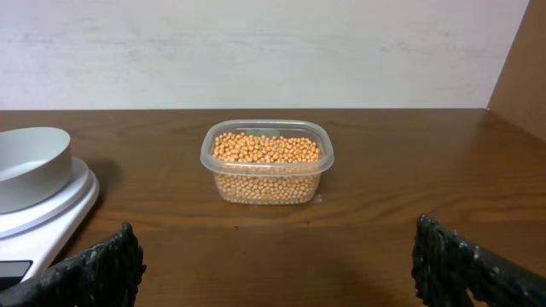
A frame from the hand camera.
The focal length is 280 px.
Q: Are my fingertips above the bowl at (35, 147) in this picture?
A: no
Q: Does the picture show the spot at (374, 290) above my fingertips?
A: no
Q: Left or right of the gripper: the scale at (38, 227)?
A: left
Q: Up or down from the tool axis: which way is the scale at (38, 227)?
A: down
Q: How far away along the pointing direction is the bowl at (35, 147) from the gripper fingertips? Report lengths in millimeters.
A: 223
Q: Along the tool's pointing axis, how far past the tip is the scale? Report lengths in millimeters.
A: 146
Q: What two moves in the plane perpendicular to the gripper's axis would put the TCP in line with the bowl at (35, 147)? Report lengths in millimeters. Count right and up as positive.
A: -280, -59
